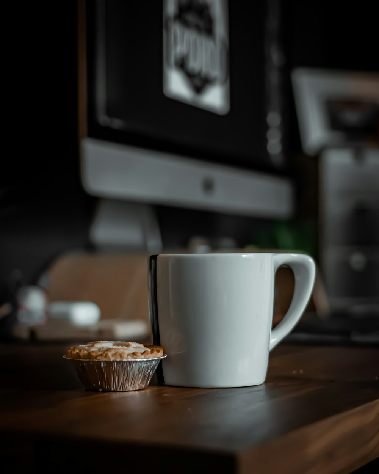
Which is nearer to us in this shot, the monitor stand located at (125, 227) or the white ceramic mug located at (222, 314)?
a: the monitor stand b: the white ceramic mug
b: the white ceramic mug

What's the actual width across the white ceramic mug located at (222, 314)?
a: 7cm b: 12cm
b: 12cm

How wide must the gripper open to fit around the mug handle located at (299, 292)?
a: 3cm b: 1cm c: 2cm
a: 3cm

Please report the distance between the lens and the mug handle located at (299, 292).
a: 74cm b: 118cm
a: 74cm

